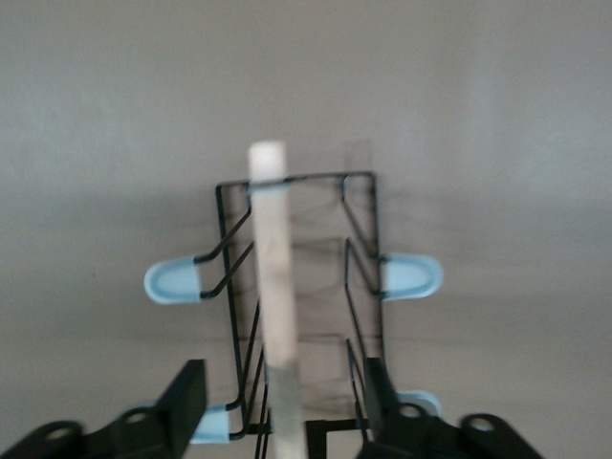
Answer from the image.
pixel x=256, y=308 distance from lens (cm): 33
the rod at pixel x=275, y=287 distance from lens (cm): 15
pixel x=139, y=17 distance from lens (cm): 29
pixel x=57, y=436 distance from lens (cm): 10
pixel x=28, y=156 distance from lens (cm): 32
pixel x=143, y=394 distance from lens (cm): 35
